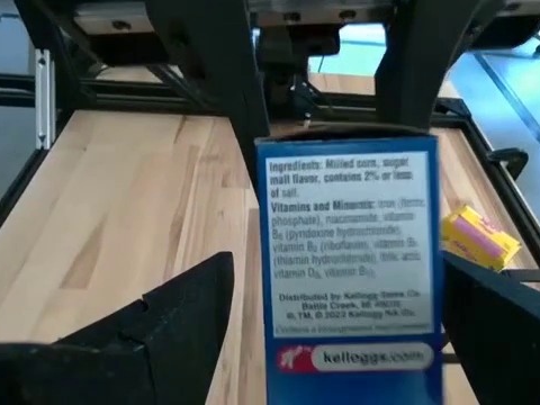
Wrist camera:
Which has the lower depth value, the spot at (488, 116) or the spot at (506, 351)? Tell me briefly.

The spot at (506, 351) is nearer the lens.

For this image, is the spot at (91, 275) less than 9 in away from the camera?

No.

Say which is nearer to the lens: the spot at (320, 21) or the spot at (209, 233). Tell me briefly.

The closer one is the spot at (320, 21).

Looking at this photo, is the spot at (267, 48) farther from the camera than the spot at (307, 181)?

Yes.

